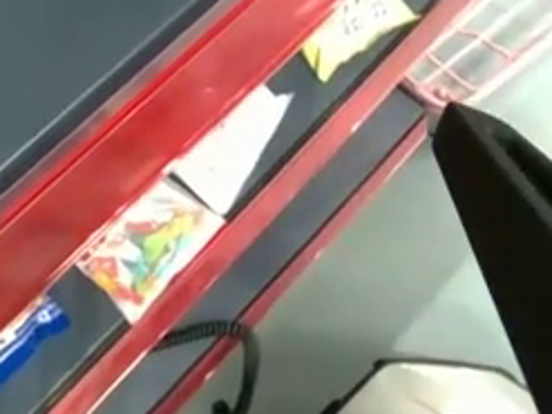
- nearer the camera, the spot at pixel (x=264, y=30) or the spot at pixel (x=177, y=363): the spot at pixel (x=264, y=30)
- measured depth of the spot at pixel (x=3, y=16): 25 centimeters
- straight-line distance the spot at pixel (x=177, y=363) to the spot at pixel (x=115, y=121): 82 centimeters
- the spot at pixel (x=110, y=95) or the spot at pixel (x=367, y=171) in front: the spot at pixel (x=110, y=95)
